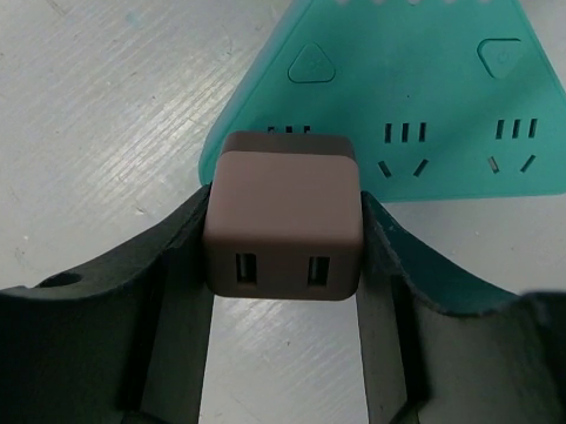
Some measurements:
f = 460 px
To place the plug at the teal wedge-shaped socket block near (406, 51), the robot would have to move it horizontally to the right in the image.
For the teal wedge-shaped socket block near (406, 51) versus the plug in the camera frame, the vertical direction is up.
